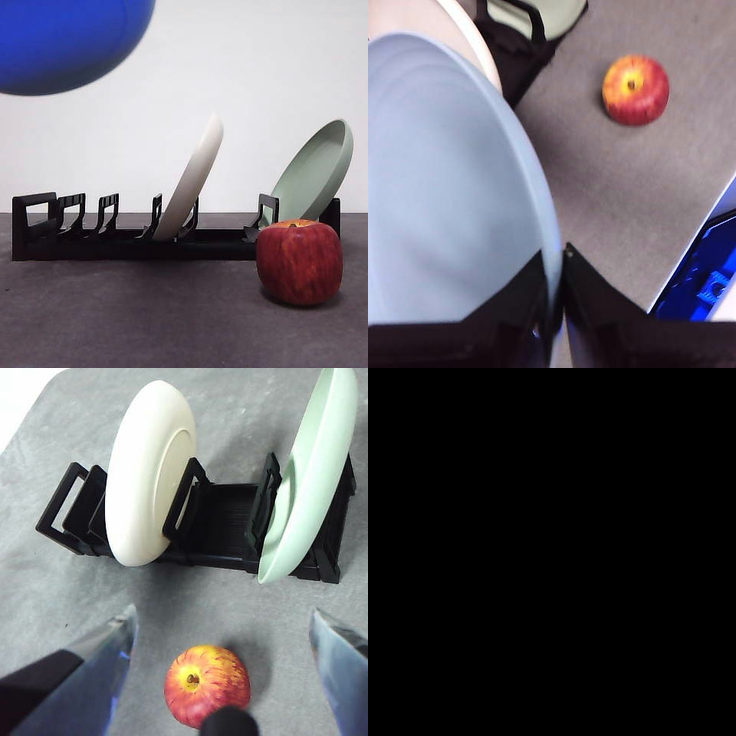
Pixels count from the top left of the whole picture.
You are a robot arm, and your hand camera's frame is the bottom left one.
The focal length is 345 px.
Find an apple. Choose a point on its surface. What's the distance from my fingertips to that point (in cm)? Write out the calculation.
Where the fingertips would meet: at (223, 617), depth: about 13.4 cm
Apple: at (205, 683), depth: about 28.6 cm
Ahead = object depth - fingertip depth = 28.6 - 13.4 = 15.2 cm
Right of the fingertips: about -1.5 cm
Down from the fingertips: about 8.4 cm
Total distance = sqrt(ahead^2 + right^2 + down^2) = sqrt(15.2^2 + (-1.5)^2 + 8.4^2) = 17.4 cm
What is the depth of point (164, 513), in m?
0.370
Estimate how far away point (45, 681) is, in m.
0.078
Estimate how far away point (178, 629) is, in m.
0.399
